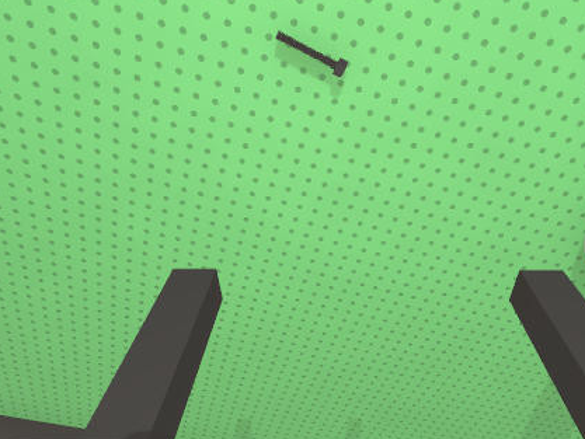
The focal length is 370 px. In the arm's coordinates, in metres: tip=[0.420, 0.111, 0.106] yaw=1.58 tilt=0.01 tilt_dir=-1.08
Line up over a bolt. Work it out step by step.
Bolt: at (324, 59)
Going straight down, the gripper lands at: (351, 112)
Offset right in the picture ≈ -0.017 m
Offset up in the picture ≈ 0.034 m
Picture right, in the arm's axes = (cos(yaw), sin(yaw)) = (cos(1.58), sin(1.58)) = (-0.009, 1.000)
Picture up, in the arm's axes = (-sin(yaw), cos(yaw)) = (-1.000, -0.009)
Move = offset right * picture right + offset up * picture up = -0.017 * (-0.009, 1.000) + 0.034 * (-1.000, -0.009) = (-0.034, -0.017) m
Goal = tip + move = (0.420, 0.111) + (-0.034, -0.017) = (0.386, 0.094) m
Distance to move = sqrt((-0.034)^2 + (-0.017)^2) = 0.038 m
Lined up before the move (within 0.02 m)? 0.038 >= 0.02, so no
